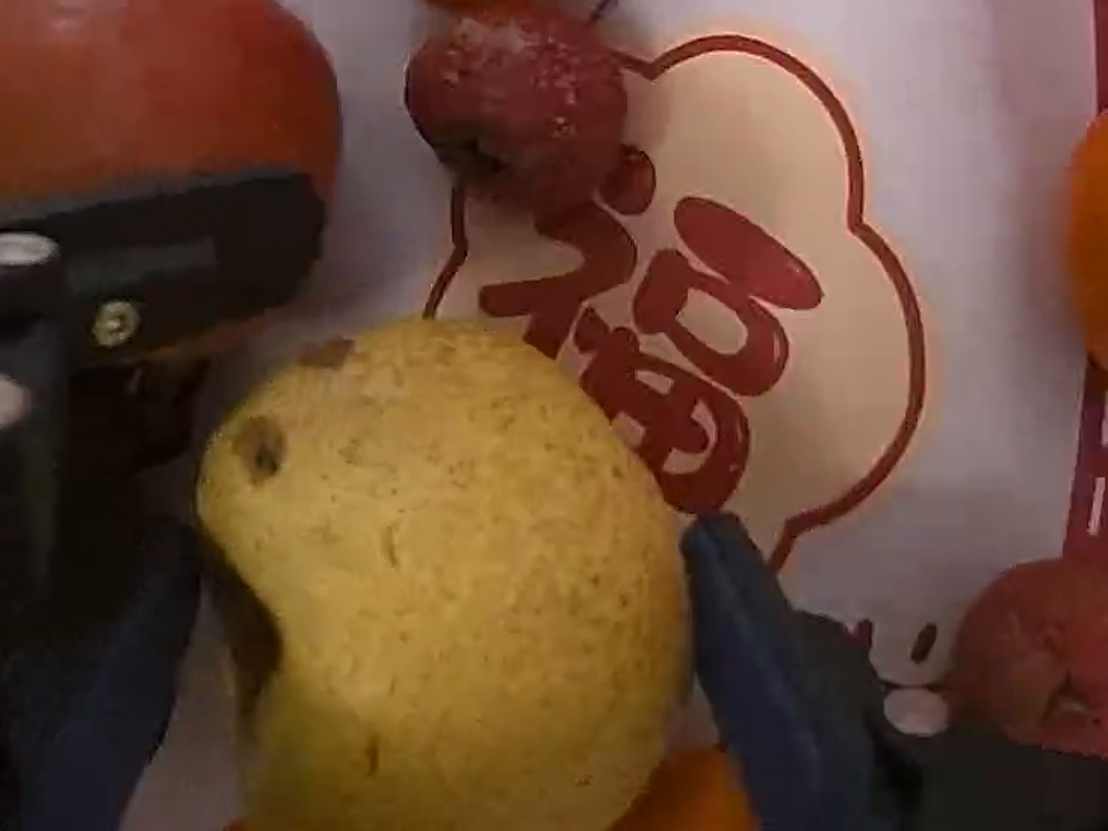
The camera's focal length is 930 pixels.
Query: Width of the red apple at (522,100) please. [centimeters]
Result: About 2.9 centimeters, judging by the image.
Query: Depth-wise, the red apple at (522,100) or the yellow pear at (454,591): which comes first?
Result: The yellow pear sits closer.
